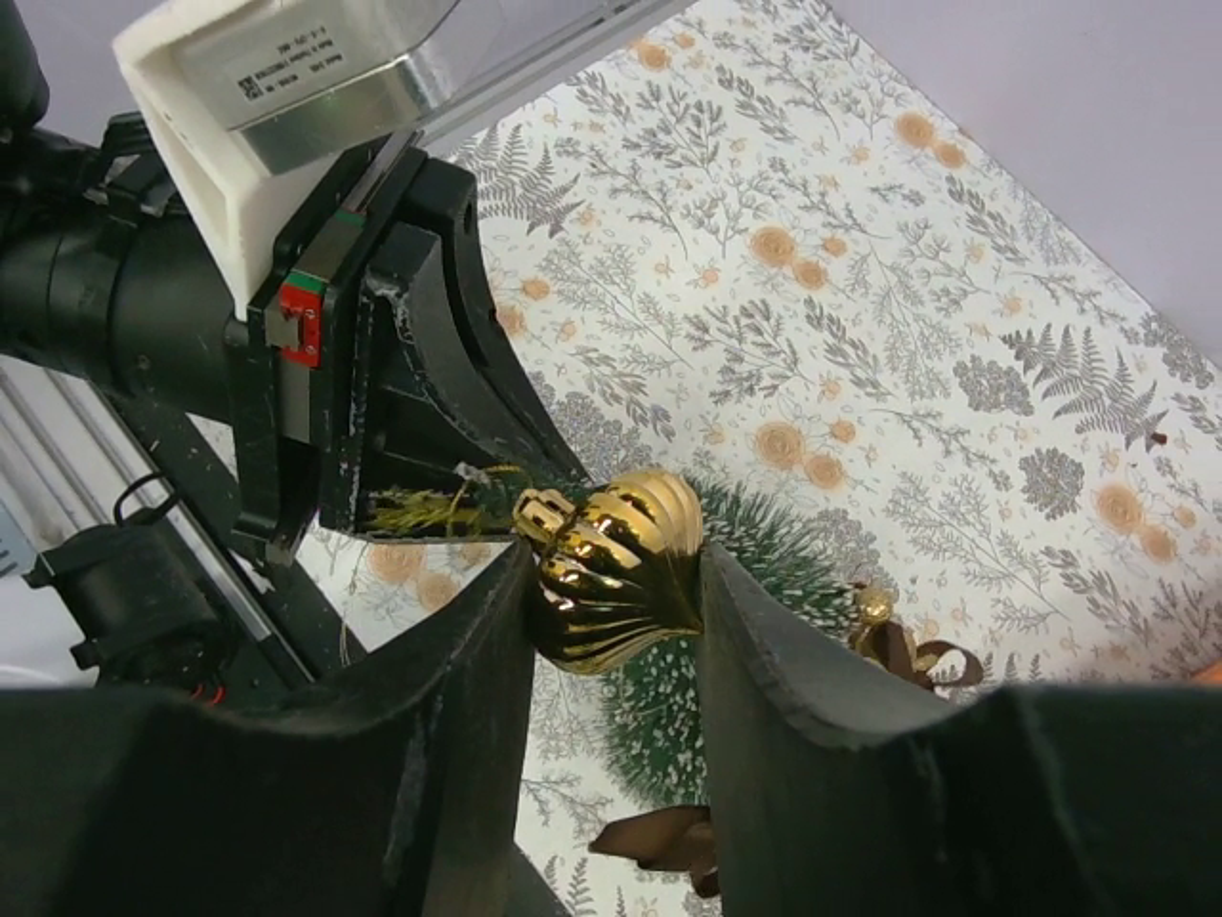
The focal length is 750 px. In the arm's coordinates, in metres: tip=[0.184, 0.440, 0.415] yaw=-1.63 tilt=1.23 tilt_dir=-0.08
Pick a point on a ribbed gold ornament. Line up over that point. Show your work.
Ribbed gold ornament: at (617, 553)
Going straight down, the gripper lands at: (609, 564)
Error right in the picture ≈ 0.000 m
Error up in the picture ≈ -0.001 m
Picture right, in the arm's axes = (cos(yaw), sin(yaw)) = (cos(-1.63), sin(-1.63)) = (-0.059, -0.998)
Picture up, in the arm's axes = (-sin(yaw), cos(yaw)) = (0.998, -0.059)
Move = error right × picture right + error up × picture up = 0.000 × (-0.059, -0.998) + (-0.001) × (0.998, -0.059) = (-0.001, 0.000) m
New position = tip + move = (0.184, 0.440) + (-0.001, 0.000) = (0.183, 0.440) m
Length of the move = √((-0.001)² + 0.000²) = 0.001 m
Lined up before the move (within 0.02 m)? 0.001 < 0.02, so yes
